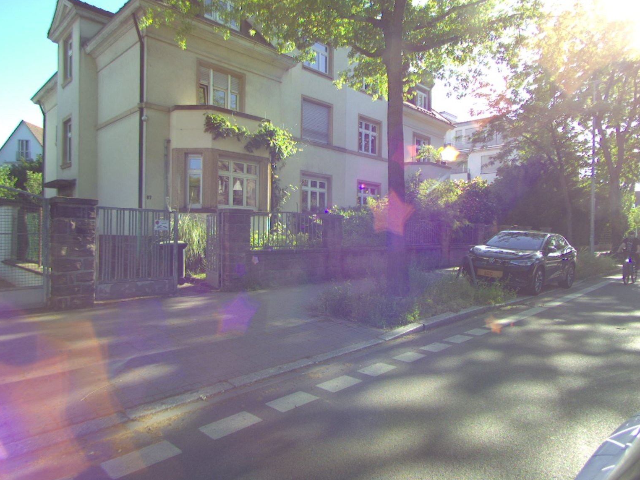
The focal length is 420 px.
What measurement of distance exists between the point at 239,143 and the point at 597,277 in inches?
528

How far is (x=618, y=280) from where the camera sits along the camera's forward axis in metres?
14.7

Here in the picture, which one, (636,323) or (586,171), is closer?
(636,323)

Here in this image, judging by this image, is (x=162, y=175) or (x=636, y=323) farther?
(x=162, y=175)

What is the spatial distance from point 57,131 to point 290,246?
12.5m

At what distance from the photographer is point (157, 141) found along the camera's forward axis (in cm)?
1290

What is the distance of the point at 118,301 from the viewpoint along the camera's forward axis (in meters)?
7.35

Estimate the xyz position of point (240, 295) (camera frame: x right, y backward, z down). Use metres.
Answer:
(-1.67, -8.54, 1.09)

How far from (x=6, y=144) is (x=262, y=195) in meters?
52.6

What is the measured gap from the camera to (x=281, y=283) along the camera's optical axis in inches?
403

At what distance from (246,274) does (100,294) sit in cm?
318

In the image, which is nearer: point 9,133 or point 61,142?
point 61,142

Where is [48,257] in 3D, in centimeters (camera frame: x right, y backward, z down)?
(-447, -650, 28)

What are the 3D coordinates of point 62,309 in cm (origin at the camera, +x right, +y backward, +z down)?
(-424, -654, 110)

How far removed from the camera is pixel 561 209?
28.0m

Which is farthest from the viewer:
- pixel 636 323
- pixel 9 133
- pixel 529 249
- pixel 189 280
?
pixel 9 133

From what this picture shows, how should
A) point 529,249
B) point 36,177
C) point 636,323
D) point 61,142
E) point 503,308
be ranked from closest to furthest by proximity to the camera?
point 636,323
point 503,308
point 529,249
point 61,142
point 36,177

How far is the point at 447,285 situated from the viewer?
9152 millimetres

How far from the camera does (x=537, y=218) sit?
27067 mm

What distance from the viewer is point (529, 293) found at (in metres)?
11.0

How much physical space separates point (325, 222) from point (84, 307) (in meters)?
6.52

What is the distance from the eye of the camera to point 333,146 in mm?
19243

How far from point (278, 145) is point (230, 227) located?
627 centimetres
